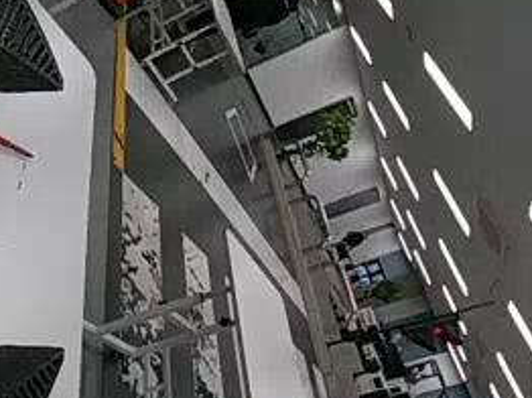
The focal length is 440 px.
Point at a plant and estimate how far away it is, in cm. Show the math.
Location: (327, 145)
Opposite edges: (324, 155), (333, 111)
Size in the image = sqrt((333 - 324)^2 + (155 - 111)^2) = 45 px
Real size ≈ 88.9 cm
Depth = focal length * real size / size in the image = 440 * 88.9 / 45 = 869.2 cm
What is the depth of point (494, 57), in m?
4.04
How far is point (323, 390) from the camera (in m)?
5.75
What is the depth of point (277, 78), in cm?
890.0
